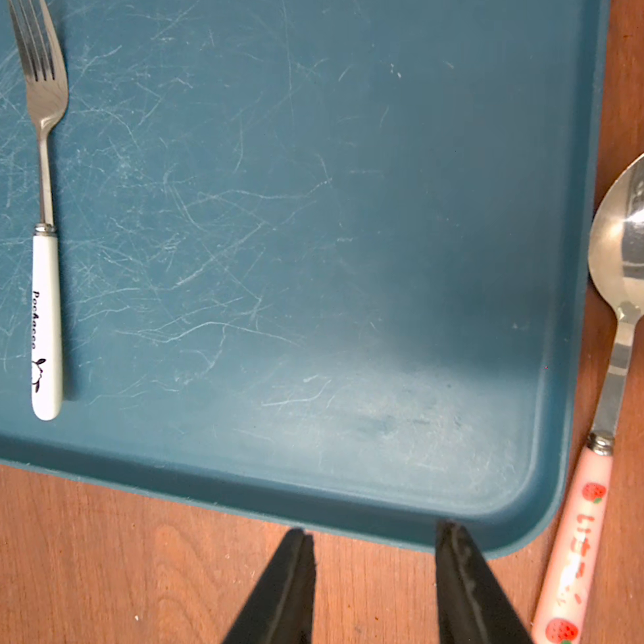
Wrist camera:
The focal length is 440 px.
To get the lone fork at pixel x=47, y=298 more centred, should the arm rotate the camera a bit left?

Yes

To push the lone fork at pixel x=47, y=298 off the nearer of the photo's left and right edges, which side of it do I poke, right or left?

Right

